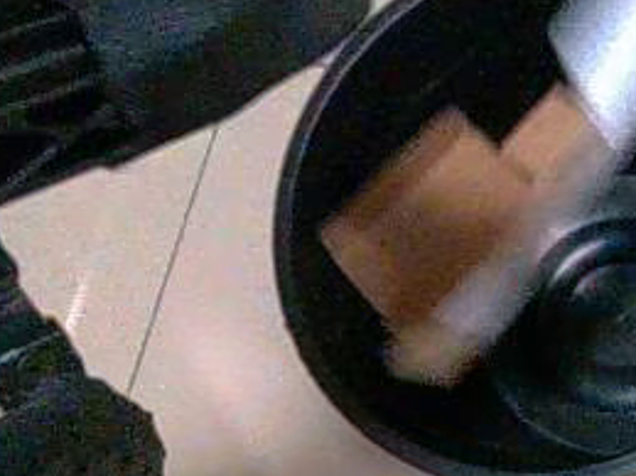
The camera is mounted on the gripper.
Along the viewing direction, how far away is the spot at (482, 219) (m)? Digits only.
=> 0.414
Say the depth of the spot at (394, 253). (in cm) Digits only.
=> 43.2
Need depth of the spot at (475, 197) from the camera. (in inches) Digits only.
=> 16.4
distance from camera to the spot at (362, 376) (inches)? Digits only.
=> 19.4
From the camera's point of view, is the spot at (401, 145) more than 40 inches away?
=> Nope
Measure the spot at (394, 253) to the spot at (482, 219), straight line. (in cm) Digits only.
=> 4.2
